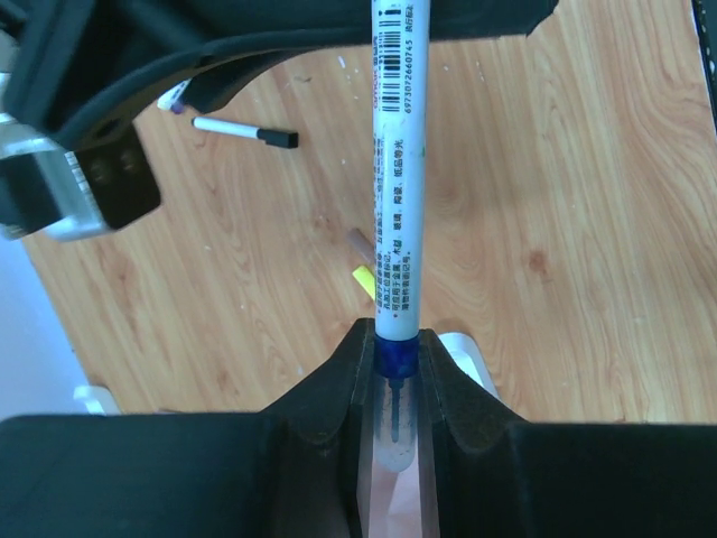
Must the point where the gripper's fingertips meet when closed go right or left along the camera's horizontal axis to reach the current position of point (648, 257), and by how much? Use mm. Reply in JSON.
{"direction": "right", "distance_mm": 170}

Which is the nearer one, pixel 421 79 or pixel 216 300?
pixel 421 79

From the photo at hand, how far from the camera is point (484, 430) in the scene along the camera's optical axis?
0.233ft

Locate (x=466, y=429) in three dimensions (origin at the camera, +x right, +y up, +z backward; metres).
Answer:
(0.016, -0.024, -0.071)

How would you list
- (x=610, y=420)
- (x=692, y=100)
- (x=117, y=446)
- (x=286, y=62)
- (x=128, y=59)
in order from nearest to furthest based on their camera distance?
(x=117, y=446), (x=128, y=59), (x=692, y=100), (x=610, y=420), (x=286, y=62)

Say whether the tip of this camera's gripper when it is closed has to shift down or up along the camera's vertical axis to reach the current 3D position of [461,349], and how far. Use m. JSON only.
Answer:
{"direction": "down", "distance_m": 0.038}

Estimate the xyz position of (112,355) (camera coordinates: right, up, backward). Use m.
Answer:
(-0.294, -0.105, -0.603)

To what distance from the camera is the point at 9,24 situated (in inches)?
4.69

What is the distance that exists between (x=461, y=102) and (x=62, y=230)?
0.24m

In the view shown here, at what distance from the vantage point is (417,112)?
9.7 centimetres

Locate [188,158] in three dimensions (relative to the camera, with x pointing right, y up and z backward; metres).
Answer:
(-0.151, 0.099, -0.446)

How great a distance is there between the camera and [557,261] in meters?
0.32

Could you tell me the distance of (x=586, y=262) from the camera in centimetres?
30.7

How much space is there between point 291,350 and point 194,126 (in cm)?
21.5

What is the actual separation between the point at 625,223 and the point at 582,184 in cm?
3.7

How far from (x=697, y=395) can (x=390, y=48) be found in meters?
0.32

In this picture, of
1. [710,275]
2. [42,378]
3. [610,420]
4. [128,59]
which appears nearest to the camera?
[128,59]

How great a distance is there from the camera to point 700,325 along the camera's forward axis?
0.28m

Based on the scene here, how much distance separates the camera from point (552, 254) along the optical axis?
0.32 meters

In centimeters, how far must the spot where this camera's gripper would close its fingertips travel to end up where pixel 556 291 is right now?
21.4

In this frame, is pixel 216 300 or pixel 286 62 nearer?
pixel 286 62

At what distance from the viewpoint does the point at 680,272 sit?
28.2 cm

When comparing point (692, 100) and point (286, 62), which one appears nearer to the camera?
point (692, 100)

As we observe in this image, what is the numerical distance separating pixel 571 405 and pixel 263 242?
0.28 metres

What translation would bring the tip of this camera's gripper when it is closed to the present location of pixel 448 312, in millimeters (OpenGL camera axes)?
(58, -13, -219)

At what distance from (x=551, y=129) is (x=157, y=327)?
448mm

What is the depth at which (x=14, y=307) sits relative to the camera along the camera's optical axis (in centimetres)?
62.0
